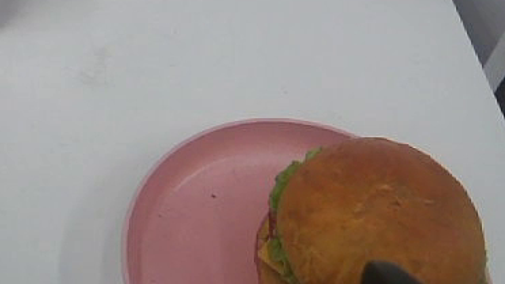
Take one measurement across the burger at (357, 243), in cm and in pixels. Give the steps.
Physical size ≈ 11.2 cm
Opposite edges: (260, 279), (473, 202)
Size in pixels = √((473 - 260)² + (279 - 202)²) = 226 px
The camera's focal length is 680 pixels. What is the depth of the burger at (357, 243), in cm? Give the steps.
Distance = focal length · physical size / size in pixels = 680 · 11.2 / 226 = 33.7 cm
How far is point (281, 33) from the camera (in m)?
0.56
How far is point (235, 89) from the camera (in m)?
0.51
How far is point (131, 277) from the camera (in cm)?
36.7
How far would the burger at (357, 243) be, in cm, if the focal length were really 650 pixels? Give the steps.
Distance = focal length · physical size / size in pixels = 650 · 11.2 / 226 = 32.2 cm
